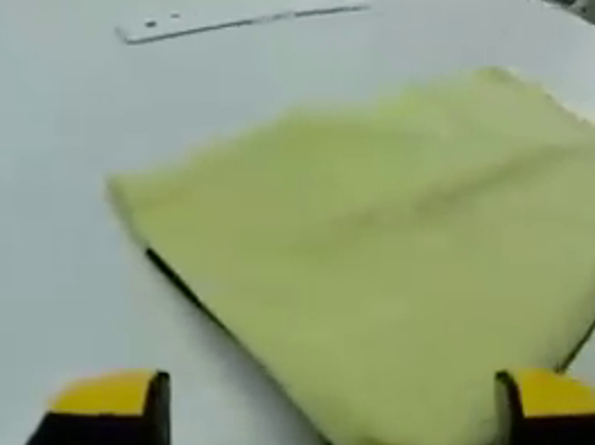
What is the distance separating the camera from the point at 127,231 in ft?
0.767

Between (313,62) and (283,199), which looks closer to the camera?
(283,199)

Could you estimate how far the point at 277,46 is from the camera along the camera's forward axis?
417mm

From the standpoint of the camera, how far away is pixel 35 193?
0.803ft

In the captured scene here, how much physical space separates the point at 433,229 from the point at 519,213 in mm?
67

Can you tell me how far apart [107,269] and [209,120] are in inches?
5.45

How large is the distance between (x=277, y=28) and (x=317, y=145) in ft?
0.702

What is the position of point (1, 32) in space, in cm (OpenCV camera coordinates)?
(-31.1, -18.7, 39.7)

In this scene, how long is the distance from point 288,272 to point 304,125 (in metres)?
0.130

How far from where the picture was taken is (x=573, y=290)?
0.233m

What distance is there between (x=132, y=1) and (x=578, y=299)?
51.3 cm

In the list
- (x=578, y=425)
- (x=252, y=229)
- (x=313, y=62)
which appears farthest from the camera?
(x=313, y=62)

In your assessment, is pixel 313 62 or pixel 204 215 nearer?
pixel 204 215

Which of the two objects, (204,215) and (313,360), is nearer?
(313,360)

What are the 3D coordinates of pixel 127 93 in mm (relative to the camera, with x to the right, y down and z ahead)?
(-127, -93, 330)

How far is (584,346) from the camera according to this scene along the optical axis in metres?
0.206

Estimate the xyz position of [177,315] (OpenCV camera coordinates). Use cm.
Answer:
(-5.3, 4.1, 20.3)

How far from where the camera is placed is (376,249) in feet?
0.781

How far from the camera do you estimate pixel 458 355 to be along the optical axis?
194mm

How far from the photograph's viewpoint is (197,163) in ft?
0.908

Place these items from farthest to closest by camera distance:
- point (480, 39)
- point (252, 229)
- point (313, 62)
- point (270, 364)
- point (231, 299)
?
point (480, 39), point (313, 62), point (252, 229), point (231, 299), point (270, 364)

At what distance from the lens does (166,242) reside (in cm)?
22.6

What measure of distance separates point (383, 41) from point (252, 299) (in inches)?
13.76
